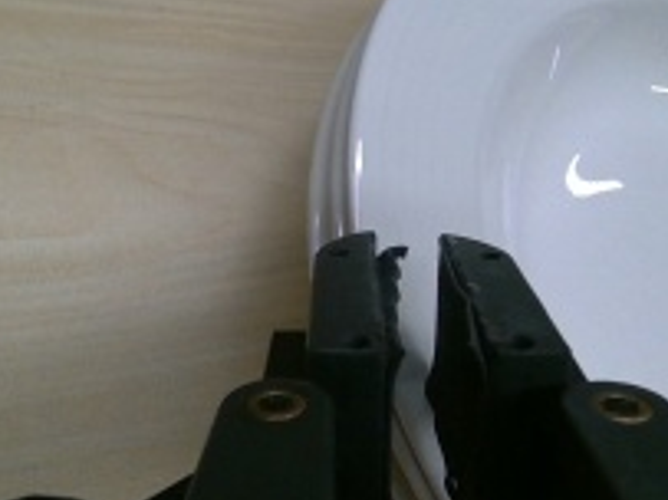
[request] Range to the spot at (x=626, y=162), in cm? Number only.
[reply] 19.1
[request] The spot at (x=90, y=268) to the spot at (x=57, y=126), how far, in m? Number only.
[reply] 0.036
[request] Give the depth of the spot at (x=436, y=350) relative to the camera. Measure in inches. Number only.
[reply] 3.7
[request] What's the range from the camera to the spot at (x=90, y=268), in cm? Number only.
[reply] 15.1
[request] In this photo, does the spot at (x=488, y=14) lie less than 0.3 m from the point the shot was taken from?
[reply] Yes
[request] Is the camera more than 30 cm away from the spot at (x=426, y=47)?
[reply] No
